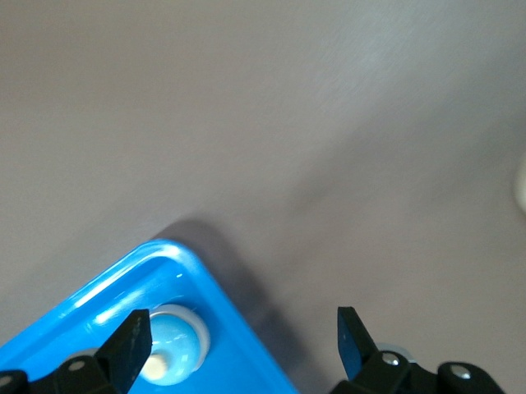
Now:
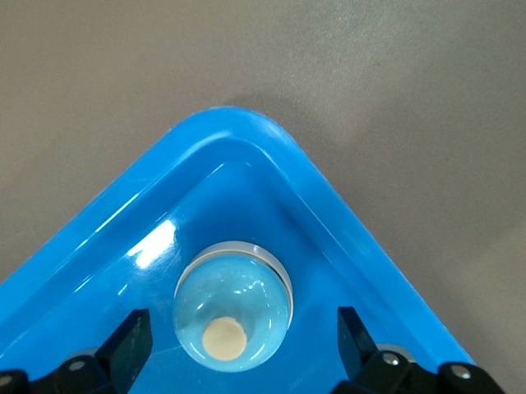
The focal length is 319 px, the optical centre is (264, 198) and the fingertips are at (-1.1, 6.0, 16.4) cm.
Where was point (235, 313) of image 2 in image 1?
[163, 353]
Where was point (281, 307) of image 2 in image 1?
[193, 351]
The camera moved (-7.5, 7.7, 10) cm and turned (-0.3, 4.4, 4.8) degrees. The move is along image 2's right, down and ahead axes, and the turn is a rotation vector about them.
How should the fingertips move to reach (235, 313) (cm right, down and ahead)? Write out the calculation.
Match in image 1: (163, 353)
Lens distortion: small
With the camera's turn undone = (163, 353) rotated by (0.3, -4.4, -4.8) degrees = (149, 364)
Parallax in x = 149 - 235 = -86 px
Pixels from centre = 149 - 264 = -115 px
Depth = (focal length × move right - pixels from centre × move ahead) / parallax = (319 × (-7.5) - (-115) × 10) / (-86) = (-2392.5 - (-1150)) / (-86) = -1242.5 / (-86) = 14.4 cm
Right of the camera = (x - centre x) × depth / focal length = (235 - 264) × 14.4 / 319 = -1.3 cm
Down from the camera = (y - centre y) × depth / focal length = (313 - 198) × 14.4 / 319 = 5.2 cm
From the fingertips = (right, down, depth) - fingertips = (-1.3, 5.2, 14.4) - (-1.1, 6.0, 16.4) = (-0.2, -0.8, -2.0) cm
Between the fingers? yes
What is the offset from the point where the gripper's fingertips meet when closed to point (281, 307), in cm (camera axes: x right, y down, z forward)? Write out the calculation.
Match in image 1: (193, 351)
Lens distortion: small
With the camera's turn undone = (193, 351) rotated by (0.3, -4.4, -4.8) degrees = (180, 358)
Parallax in x = 180 - 281 = -101 px
Pixels from centre = 180 - 264 = -84 px
Depth = (focal length × move right - pixels from centre × move ahead) / parallax = (319 × (-7.5) - (-84) × 10) / (-101) = (-2392.5 - (-840)) / (-101) = -1552.5 / (-101) = 15.4 cm
Right of the camera = (x - centre x) × depth / focal length = (281 - 264) × 15.4 / 319 = 0.8 cm
Down from the camera = (y - centre y) × depth / focal length = (307 - 198) × 15.4 / 319 = 5.3 cm
From the fingertips = (right, down, depth) - fingertips = (0.8, 5.3, 15.4) - (-1.1, 6.0, 16.4) = (1.9, -0.7, -1.0) cm
Between the fingers? yes
